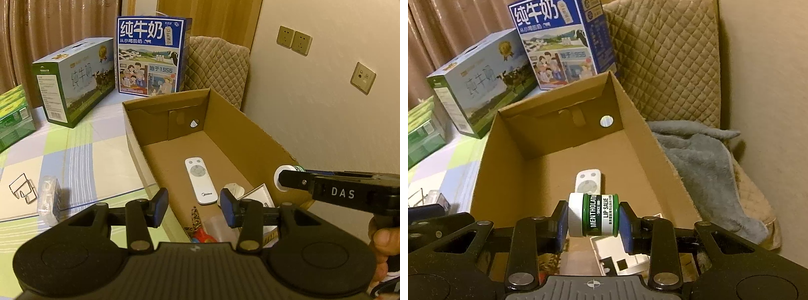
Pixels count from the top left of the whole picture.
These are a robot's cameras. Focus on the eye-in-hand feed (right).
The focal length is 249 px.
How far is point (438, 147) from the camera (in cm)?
63.4
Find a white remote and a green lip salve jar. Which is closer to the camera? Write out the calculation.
White remote: pixel (589, 179), depth ≈ 39.5 cm
Green lip salve jar: pixel (594, 214), depth ≈ 13.0 cm
Comparison: 13.0 < 39.5
Closer to the camera: green lip salve jar
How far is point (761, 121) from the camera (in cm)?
68.0
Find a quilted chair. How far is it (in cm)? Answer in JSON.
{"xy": [667, 51], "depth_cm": 68.0}
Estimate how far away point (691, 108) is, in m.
0.788
